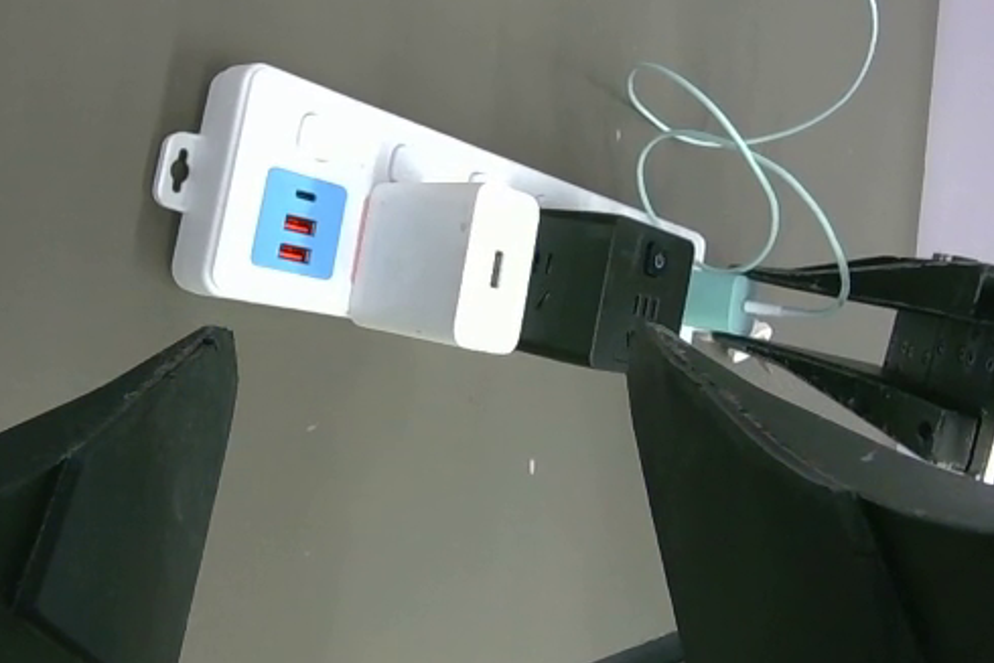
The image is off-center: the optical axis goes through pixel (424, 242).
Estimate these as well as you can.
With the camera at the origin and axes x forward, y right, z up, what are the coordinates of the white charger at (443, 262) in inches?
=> (10.1, 0.2, -0.3)
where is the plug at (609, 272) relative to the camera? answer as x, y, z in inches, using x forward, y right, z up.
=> (11.6, 2.7, -0.4)
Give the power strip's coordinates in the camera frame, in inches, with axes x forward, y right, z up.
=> (10.5, -1.9, 1.1)
